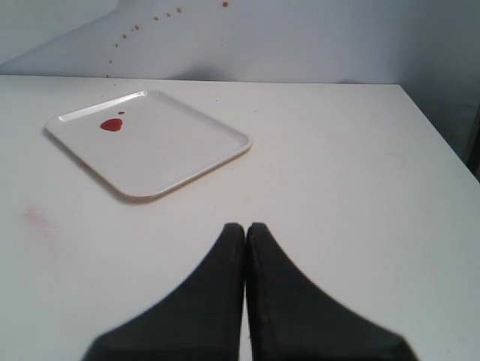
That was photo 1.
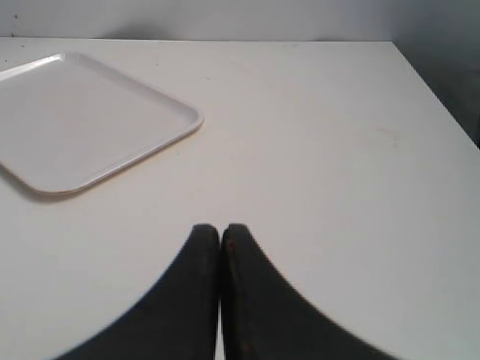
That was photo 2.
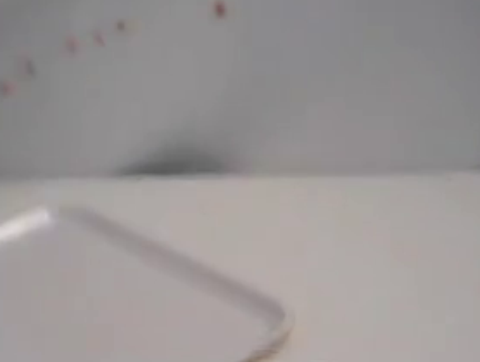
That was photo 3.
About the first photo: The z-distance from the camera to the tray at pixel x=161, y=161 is 501 millimeters.
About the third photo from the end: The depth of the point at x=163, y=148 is 529 millimeters.
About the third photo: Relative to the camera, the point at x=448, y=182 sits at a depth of 728 millimeters.
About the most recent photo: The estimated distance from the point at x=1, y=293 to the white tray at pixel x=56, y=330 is 66 millimeters.
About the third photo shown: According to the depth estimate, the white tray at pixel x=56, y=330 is 540 millimeters from the camera.
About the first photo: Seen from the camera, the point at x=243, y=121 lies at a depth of 610 millimeters.
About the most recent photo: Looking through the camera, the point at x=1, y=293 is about 584 millimeters away.
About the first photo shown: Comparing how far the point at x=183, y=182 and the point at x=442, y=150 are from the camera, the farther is the point at x=442, y=150.
